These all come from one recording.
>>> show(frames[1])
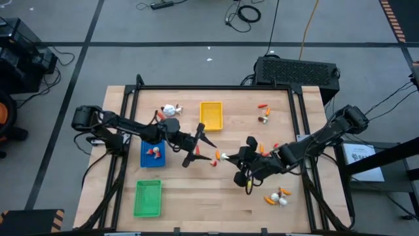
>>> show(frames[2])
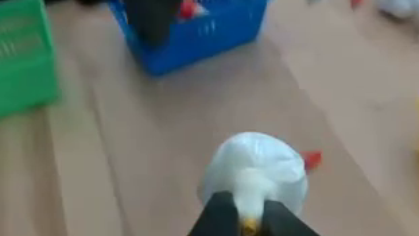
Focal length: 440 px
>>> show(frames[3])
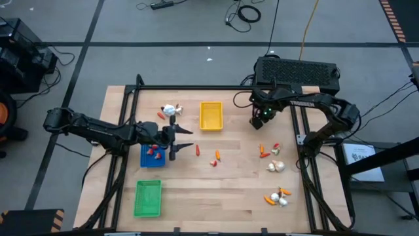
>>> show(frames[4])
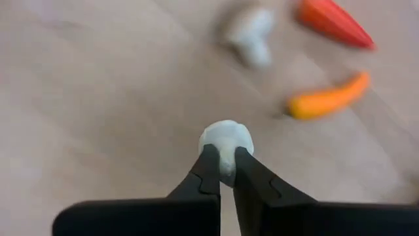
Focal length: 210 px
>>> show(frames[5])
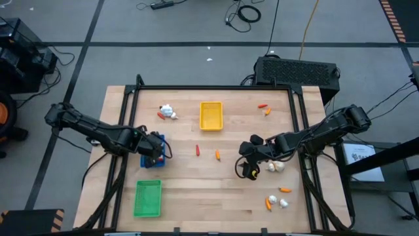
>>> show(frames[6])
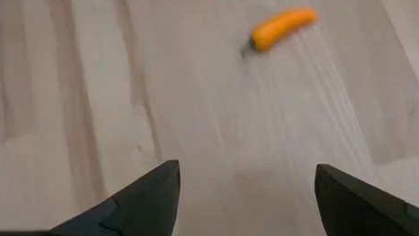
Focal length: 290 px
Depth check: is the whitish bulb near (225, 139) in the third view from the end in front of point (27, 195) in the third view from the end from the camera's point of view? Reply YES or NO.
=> YES
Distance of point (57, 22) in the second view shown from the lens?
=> Its depth is about 526 millimeters.
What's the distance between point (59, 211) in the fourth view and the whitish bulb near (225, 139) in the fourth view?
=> 122 millimeters or so.
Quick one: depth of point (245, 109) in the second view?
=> Its depth is about 403 millimeters.
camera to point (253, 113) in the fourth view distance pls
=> Looks like 128 millimeters.
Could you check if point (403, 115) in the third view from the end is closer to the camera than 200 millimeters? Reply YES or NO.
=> YES
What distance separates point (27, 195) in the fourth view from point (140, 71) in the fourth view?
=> About 109 millimeters.
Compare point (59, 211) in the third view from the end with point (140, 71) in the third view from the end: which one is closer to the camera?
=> The closer one is point (140, 71) in the third view from the end.
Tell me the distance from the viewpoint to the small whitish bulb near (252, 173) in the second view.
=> Maybe 112 millimeters.
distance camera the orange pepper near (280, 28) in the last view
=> Looks like 206 millimeters.
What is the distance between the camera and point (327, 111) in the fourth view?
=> Approximately 119 millimeters.
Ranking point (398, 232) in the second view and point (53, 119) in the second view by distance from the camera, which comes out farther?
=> It's point (53, 119) in the second view.
